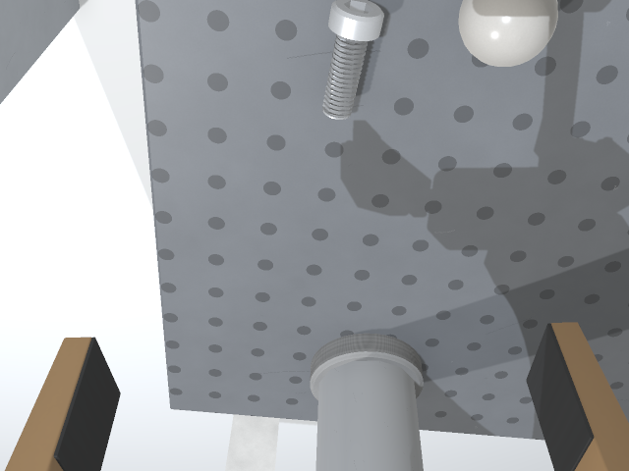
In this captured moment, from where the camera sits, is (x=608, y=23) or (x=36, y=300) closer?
(x=608, y=23)

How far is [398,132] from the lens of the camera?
332mm

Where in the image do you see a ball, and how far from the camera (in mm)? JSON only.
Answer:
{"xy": [507, 28], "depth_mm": 247}

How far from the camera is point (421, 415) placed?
0.531m

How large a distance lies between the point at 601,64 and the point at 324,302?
0.772 ft

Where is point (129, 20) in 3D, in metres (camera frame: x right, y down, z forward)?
(-0.350, -0.408, 1.139)

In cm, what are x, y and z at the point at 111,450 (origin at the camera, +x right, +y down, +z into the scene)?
(-76.7, 81.6, 228.1)

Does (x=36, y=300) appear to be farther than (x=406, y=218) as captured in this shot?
Yes

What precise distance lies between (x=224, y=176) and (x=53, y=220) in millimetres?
1279

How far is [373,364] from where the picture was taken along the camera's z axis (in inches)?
17.37

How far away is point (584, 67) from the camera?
30.1cm

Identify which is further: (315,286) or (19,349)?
(19,349)

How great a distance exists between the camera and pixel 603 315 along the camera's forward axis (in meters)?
0.431

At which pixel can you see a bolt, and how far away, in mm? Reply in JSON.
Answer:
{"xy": [349, 52], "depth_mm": 281}

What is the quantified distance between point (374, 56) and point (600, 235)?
7.65 inches

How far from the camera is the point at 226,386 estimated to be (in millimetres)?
508

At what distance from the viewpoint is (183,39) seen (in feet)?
0.985

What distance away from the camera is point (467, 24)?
10.16 inches

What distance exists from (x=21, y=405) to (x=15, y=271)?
0.702 meters
